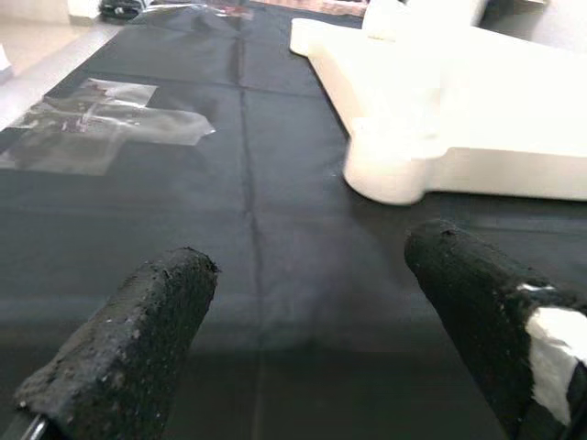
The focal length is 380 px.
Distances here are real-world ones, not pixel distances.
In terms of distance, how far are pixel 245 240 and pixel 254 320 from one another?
0.048 metres

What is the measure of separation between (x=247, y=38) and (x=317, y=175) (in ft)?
1.123

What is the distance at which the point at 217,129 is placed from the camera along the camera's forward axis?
11.06 inches

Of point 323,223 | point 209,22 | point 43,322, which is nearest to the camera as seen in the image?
point 43,322

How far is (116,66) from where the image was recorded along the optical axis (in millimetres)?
349

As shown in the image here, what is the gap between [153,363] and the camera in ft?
0.218

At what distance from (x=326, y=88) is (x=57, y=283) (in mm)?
310

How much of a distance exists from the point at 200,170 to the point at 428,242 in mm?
173

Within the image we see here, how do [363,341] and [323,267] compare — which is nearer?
[363,341]

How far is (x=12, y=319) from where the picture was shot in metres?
0.138

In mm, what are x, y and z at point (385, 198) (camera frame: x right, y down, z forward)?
(58, -16, 233)

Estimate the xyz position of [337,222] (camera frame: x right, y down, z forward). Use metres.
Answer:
(0.025, -0.001, 0.214)

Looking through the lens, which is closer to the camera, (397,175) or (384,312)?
(384,312)

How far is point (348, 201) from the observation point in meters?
0.232

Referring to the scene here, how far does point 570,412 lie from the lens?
0.183 ft

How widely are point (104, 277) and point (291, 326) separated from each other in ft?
0.272

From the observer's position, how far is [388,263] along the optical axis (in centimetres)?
19.4

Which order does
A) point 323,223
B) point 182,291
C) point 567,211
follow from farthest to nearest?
point 567,211 → point 323,223 → point 182,291

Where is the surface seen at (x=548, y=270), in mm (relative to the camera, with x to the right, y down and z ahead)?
(146, 27, 210)

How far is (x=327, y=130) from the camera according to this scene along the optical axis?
1.027 ft

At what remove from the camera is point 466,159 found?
0.230 m

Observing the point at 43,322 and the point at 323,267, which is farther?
the point at 323,267

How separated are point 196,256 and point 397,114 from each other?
16.9 centimetres
